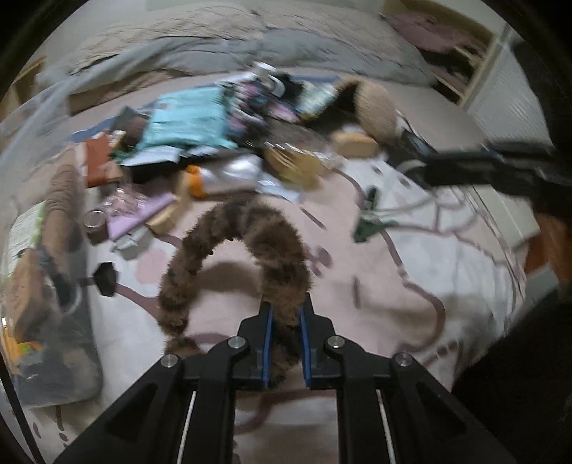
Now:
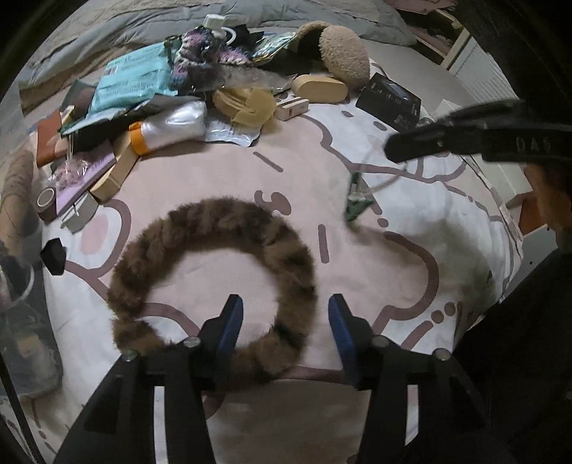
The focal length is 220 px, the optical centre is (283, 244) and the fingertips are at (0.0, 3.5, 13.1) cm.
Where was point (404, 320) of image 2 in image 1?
[414, 353]
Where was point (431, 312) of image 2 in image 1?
[436, 347]
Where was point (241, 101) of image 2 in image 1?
[290, 159]
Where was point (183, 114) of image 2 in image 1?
[240, 167]
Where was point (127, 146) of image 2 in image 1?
[185, 187]
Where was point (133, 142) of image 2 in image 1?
[192, 185]
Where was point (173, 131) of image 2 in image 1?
[230, 182]
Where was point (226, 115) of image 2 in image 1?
[276, 170]
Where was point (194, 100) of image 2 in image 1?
[249, 154]
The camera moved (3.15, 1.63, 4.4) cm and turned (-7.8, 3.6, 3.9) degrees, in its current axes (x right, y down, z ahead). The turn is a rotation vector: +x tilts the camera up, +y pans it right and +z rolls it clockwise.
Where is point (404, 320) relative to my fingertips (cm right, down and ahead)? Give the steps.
Match in image 1: (414, 353)
Lens distortion: too large to triangulate
Depth by eye ≈ 15.8 cm
Right of the camera ≈ 10.3 cm
Down from the camera ≈ 6.5 cm
Offset = (right, down, depth) − fingertips = (10.3, 6.5, 15.8) − (0.0, 3.5, 13.1) = (10.3, 3.0, 2.7) cm
Between the fingers? no
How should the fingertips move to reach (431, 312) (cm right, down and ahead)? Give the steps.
Match in image 1: (436, 347)
Lens distortion: too large to triangulate
Depth by eye ≈ 16.1 cm
Right of the camera ≈ 13.5 cm
Down from the camera ≈ 6.3 cm
Offset = (right, down, depth) − fingertips = (13.5, 6.3, 16.1) − (0.0, 3.5, 13.1) = (13.5, 2.8, 3.0) cm
Between the fingers? no
